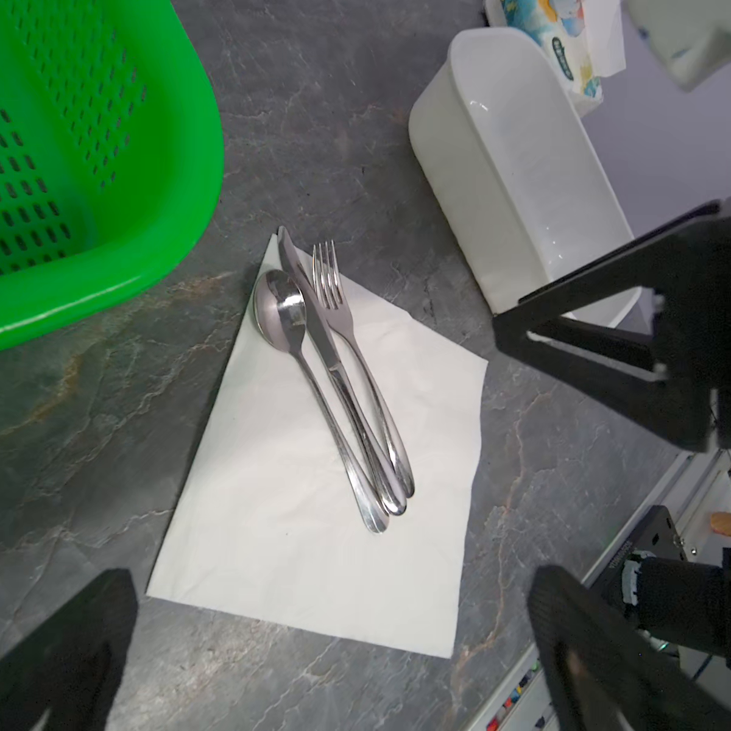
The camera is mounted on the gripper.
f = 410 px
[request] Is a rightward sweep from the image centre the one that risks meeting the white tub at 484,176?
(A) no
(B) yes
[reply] B
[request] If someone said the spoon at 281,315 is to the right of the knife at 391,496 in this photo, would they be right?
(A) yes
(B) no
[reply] B
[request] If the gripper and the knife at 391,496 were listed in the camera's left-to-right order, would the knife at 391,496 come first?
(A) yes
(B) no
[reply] B
